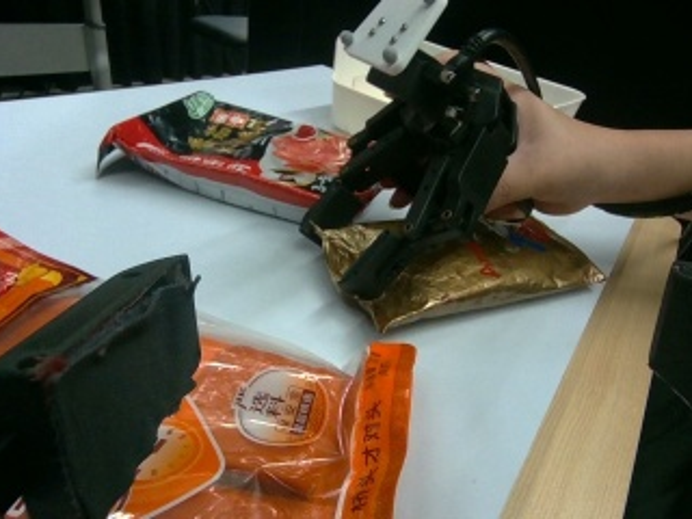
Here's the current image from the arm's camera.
Q: how far away is the point at (507,139) from the camera in this shot
(in centimeters) No need to be exact. Answer in a sentence.
A: It's roughly 23 centimetres from the lens.
Q: how far away is the orange packet at (280,427) from the camera in this shot
(in centimeters) No need to be exact. Answer in a sentence.
A: It's roughly 17 centimetres from the lens.
Q: how far away is the point at (254,52) from the camera in this shot
(in centimeters) No need to be exact. Answer in a sentence.
A: It's roughly 153 centimetres from the lens.
